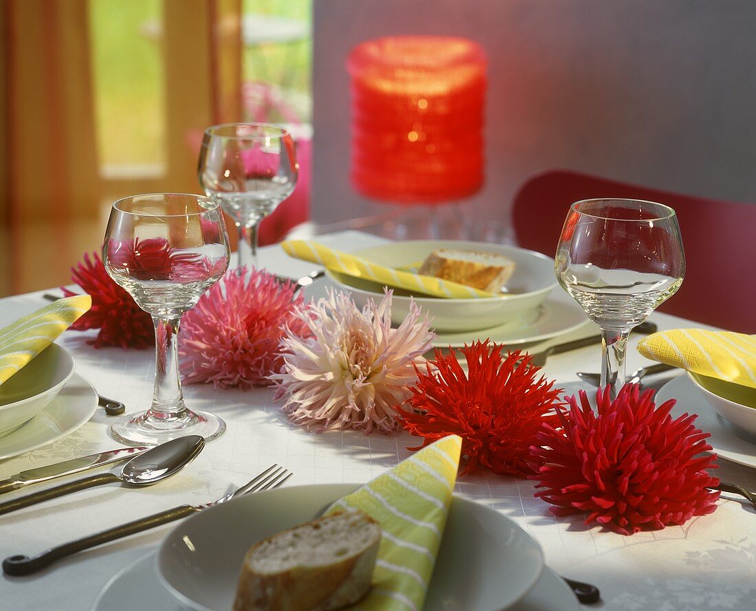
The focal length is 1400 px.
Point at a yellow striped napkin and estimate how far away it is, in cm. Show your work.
Position in the image: (378, 271)
Opposite edges: (281, 246), (493, 295)
Size in the image = √((493 − 281)² + (295 − 246)²) = 218 px
Physical size ≈ 18.9 cm
Depth = focal length × physical size / size in the image = 1400 × 18.9 / 218 = 121.4 cm
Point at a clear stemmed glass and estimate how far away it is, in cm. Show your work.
Position in the image: (166, 289)
Opposite edges: (164, 440), (166, 194)
Size in the image = √((166 − 164)² + (440 − 194)²) = 246 px
Physical size ≈ 17.8 cm
Depth = focal length × physical size / size in the image = 1400 × 17.8 / 246 = 101.3 cm
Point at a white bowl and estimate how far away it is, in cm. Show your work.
Position in the image: (458, 310)
Opposite edges: (326, 273), (550, 289)
Size in the image = √((550 − 326)² + (289 − 273)²) = 225 px
Physical size ≈ 19.4 cm
Depth = focal length × physical size / size in the image = 1400 × 19.4 / 225 = 120.7 cm
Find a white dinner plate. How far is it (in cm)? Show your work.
Position in the image: (510, 331)
Opposite edges: (306, 297), (587, 322)
Size in the image = √((587 − 306)² + (322 − 297)²) = 282 px
Physical size ≈ 24.5 cm
Depth = focal length × physical size / size in the image = 1400 × 24.5 / 282 = 121.6 cm
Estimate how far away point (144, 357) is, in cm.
117.4
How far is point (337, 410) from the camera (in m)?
1.04
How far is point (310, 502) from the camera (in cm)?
84.9
